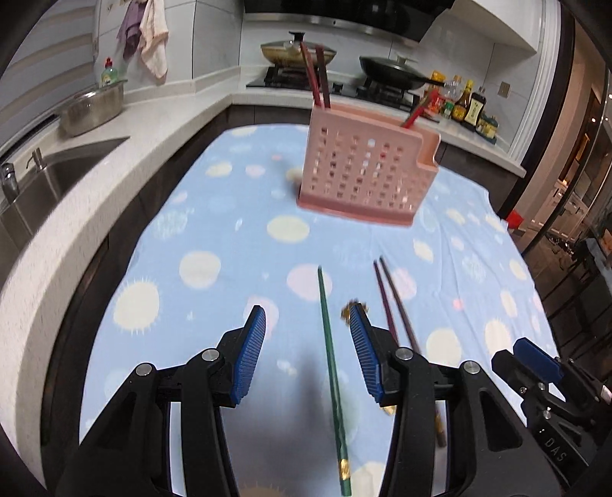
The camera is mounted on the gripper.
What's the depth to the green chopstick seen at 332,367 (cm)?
~19.2 cm

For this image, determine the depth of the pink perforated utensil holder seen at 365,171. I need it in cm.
~28.2 cm

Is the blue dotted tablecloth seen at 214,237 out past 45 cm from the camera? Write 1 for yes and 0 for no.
0

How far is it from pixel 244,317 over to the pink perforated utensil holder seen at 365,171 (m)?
~0.224 m

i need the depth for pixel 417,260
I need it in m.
~0.296 m

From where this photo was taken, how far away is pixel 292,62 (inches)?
~27.6 in

